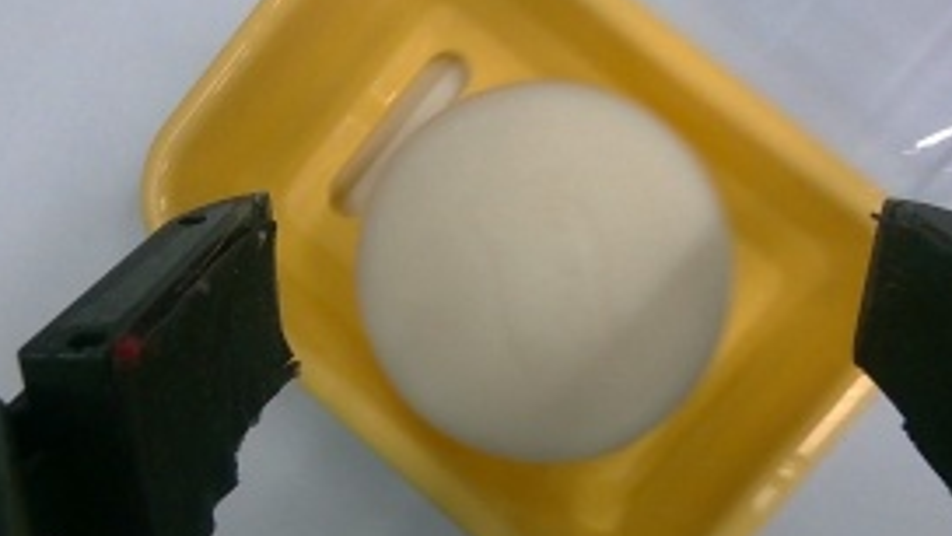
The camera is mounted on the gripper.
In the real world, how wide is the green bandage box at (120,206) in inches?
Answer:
Green bandage box not found.
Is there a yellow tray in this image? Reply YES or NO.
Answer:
YES.
